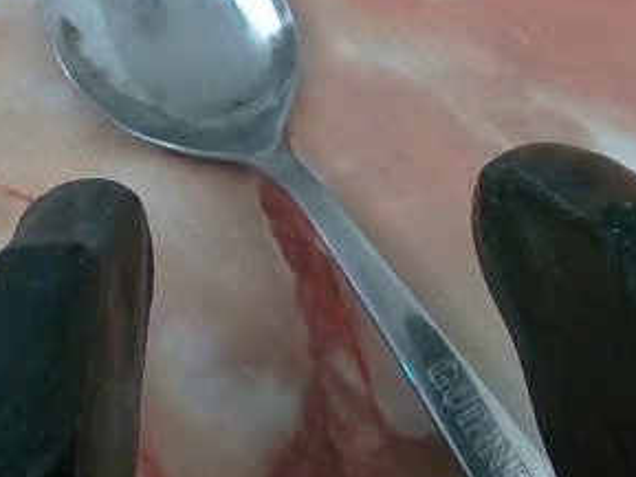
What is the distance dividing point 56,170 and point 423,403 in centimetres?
7.2

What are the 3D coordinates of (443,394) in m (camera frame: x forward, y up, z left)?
(0.125, -0.022, -0.017)

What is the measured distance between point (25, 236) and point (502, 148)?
8.9 cm

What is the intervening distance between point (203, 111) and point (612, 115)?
70 mm

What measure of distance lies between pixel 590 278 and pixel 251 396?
0.197 ft

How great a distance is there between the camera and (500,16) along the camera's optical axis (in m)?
0.173

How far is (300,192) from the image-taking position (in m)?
0.146

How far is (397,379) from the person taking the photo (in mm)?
129

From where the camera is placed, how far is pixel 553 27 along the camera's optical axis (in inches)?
6.76

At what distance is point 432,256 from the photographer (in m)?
0.138

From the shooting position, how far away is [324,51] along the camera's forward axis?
0.544 ft

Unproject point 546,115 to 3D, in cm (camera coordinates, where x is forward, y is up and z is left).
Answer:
(15.8, 2.1, -3.9)

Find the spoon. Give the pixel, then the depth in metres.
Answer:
(262, 146), 0.151 metres

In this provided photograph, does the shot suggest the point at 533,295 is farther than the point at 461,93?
No

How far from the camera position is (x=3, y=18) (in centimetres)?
17.2

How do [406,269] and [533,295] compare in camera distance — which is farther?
[406,269]

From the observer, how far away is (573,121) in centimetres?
15.7
